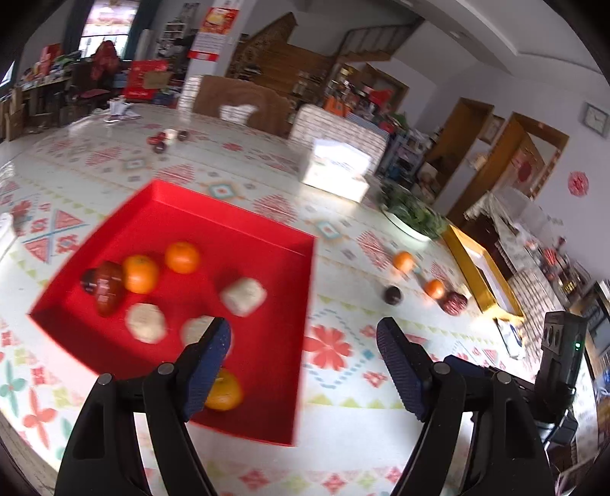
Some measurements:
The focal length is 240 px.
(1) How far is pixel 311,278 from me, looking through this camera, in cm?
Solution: 24.0 centimeters
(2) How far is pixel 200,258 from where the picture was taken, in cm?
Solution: 24.0 centimeters
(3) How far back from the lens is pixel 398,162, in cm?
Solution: 365.2 centimeters
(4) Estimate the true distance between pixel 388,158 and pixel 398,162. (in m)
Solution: 0.204 meters
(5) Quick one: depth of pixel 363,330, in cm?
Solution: 26.2 centimeters
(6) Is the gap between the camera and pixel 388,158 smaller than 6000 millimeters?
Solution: Yes
